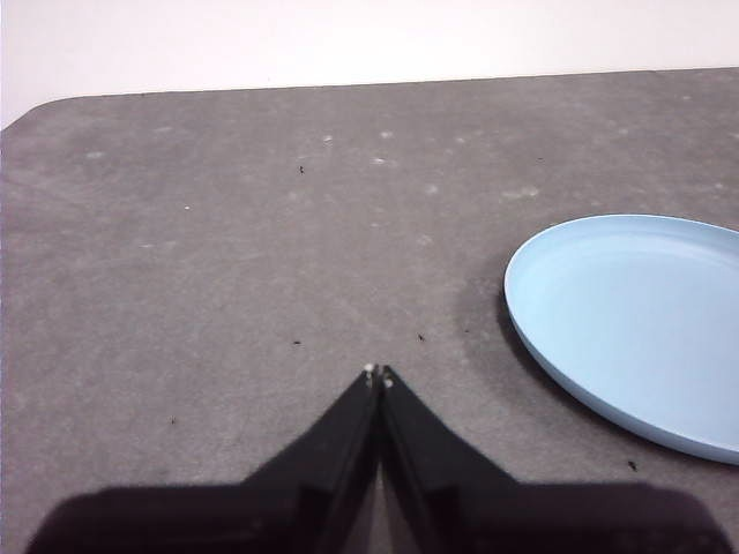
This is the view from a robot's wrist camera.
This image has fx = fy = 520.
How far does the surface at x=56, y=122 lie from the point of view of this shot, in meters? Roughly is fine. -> About 0.60 meters from the camera.
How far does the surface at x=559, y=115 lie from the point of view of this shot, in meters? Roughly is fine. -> About 0.60 meters from the camera.
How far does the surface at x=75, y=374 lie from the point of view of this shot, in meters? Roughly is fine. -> About 0.28 meters from the camera.
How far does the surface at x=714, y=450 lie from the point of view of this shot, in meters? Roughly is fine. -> About 0.22 meters from the camera.
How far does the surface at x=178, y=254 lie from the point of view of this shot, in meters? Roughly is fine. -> About 0.38 meters from the camera.
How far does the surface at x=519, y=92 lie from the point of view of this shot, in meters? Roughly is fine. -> About 0.67 meters from the camera.
